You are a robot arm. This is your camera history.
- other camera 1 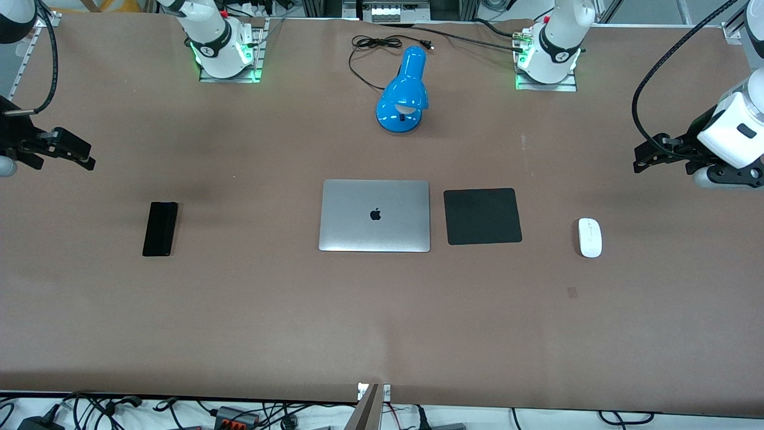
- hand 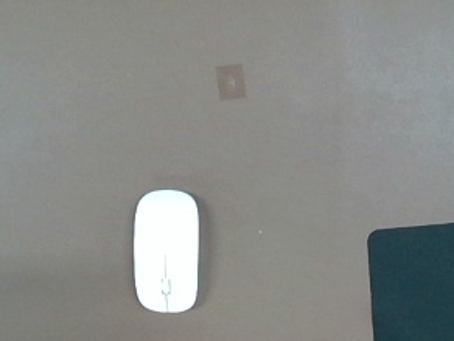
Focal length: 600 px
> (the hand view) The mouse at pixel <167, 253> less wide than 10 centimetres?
Yep
